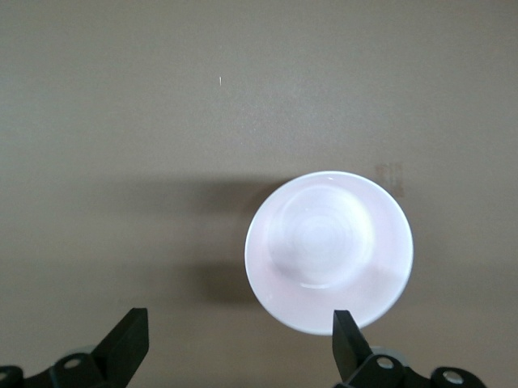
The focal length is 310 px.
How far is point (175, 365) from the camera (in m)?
0.281
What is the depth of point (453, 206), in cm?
26.1
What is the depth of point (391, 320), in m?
0.275
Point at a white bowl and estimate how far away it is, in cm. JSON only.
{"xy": [329, 246], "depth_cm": 26.7}
